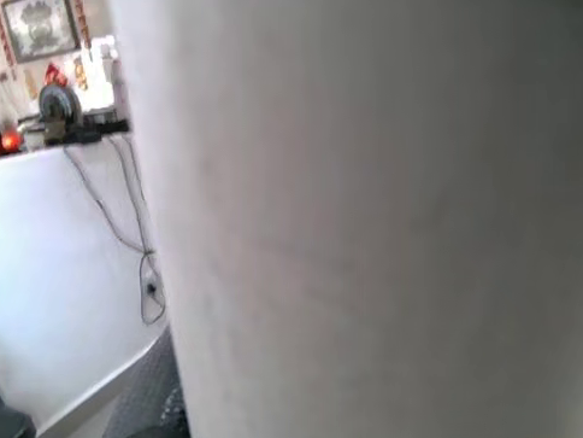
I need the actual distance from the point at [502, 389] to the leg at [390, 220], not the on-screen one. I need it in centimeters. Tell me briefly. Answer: Straight line: 2.5 cm.
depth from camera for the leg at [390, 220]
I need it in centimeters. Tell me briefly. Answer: Approximately 4.7 cm.
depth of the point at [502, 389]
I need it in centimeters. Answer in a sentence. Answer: The depth is 5.4 cm.
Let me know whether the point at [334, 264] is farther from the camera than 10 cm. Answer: Nope
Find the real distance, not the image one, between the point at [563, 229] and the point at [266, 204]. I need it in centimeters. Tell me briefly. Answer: Best guess: 2.9 cm.
